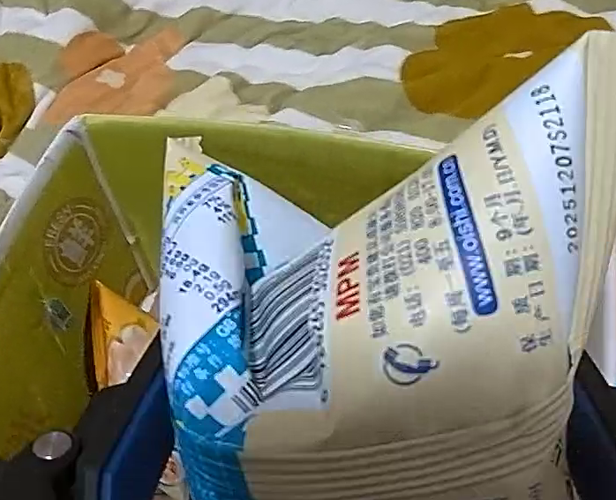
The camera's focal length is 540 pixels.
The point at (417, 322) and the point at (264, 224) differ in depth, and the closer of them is the point at (417, 322).
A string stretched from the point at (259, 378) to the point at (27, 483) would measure 1.7 inches.
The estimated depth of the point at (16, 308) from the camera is 9.3 inches.
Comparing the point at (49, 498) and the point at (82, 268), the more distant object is the point at (82, 268).
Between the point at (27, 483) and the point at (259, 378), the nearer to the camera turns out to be the point at (27, 483).
